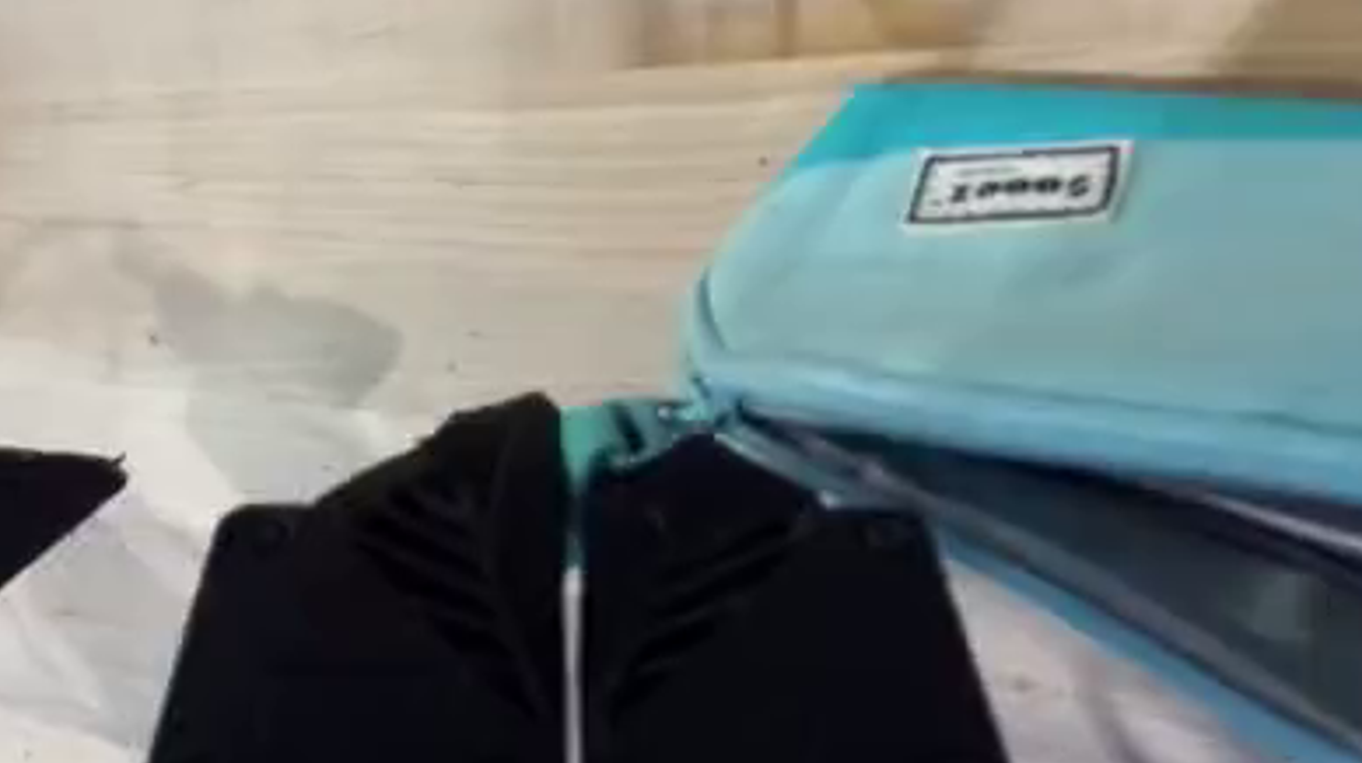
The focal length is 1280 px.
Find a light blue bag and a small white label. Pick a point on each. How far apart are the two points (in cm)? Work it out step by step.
Light blue bag: pixel (1251, 295), depth ~ 19.2 cm
Small white label: pixel (1017, 183), depth ~ 22.0 cm
Gap in the image plane ~ 3.2 cm
Depth gap = 22.0 - 19.2 = 2.8 cm
Straight-line distance = sqrt(gap in the image plane**2 + depth gap**2) = sqrt(3.2**2 + 2.8**2) = 4.3 cm
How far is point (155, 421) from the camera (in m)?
0.411
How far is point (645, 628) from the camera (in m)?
0.131
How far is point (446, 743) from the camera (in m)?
0.114
